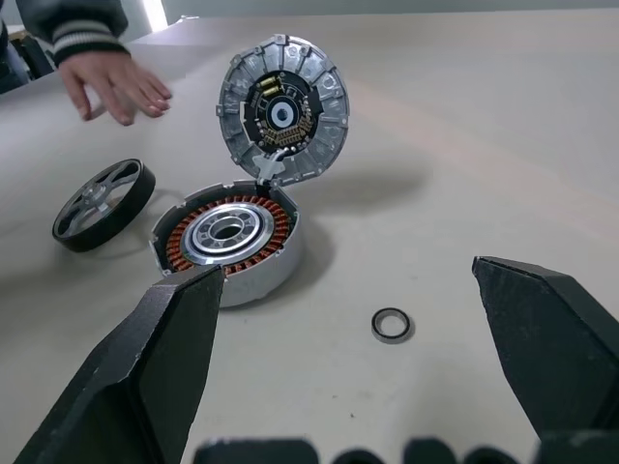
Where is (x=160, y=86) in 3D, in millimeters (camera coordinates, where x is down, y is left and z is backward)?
(-184, 186, -485)

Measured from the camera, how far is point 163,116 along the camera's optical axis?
0.455m

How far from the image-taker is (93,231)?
0.248 metres

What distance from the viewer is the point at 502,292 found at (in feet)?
0.296

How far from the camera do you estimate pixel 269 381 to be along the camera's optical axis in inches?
6.84

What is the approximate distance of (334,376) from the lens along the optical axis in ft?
0.561

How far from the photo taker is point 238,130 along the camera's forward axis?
0.251m

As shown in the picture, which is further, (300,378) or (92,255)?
(92,255)

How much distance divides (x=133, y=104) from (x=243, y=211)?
321 mm

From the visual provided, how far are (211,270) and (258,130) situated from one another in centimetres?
17.2

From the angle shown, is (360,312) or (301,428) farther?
(360,312)

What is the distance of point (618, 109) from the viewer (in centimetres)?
31.3

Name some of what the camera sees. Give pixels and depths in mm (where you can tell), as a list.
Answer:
- small dark ring (392, 323)
- spoked rotor (104, 203): 267 mm

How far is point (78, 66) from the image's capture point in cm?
43.7

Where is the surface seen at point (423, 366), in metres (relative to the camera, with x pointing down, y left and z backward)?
(0.061, -0.053, -0.168)

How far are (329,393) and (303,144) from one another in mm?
145

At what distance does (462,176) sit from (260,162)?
0.474 ft

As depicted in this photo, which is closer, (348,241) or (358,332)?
(358,332)
